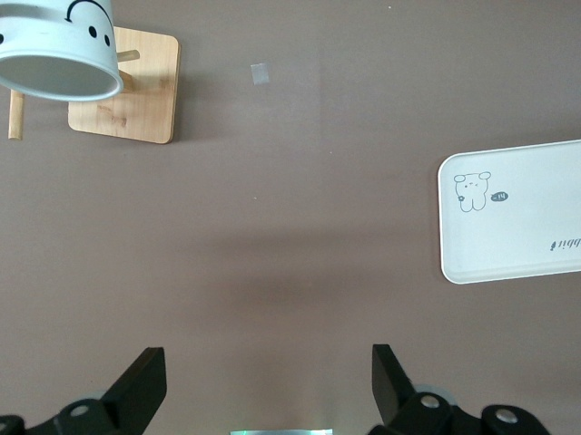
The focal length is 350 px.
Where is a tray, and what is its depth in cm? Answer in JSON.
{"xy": [511, 199], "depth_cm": 57.1}
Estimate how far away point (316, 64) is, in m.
0.536
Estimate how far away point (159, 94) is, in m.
0.535
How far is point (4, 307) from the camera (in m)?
0.609
